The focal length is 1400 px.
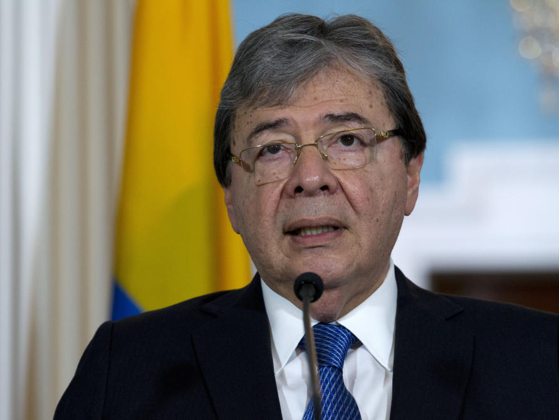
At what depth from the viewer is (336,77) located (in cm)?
301

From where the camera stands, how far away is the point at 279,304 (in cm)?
302

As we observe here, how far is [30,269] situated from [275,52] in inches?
63.7

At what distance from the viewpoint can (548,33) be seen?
25.1 feet

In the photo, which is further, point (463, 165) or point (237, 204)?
point (463, 165)

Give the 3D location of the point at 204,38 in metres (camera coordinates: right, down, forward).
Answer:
(-0.23, -0.53, 4.33)

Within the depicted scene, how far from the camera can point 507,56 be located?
8061 mm

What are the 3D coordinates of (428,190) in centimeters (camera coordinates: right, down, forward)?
(85, -11, 802)

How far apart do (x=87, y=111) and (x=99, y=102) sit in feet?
0.16

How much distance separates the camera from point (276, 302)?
3.03m

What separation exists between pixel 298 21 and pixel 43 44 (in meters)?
1.59

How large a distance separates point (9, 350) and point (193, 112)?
918 mm

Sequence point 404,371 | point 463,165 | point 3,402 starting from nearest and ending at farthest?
point 404,371 → point 3,402 → point 463,165

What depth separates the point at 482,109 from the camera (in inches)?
318

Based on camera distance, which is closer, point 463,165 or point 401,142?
point 401,142

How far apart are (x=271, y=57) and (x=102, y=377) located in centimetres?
78

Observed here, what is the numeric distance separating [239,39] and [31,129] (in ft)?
9.04

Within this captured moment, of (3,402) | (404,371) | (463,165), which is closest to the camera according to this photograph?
(404,371)

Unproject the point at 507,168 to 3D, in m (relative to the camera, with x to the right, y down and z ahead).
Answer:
(1.30, -0.24, 8.01)

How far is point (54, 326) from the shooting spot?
4380mm

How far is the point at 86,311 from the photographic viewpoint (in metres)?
4.46

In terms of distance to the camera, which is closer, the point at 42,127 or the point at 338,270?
the point at 338,270

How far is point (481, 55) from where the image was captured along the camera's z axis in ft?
26.5
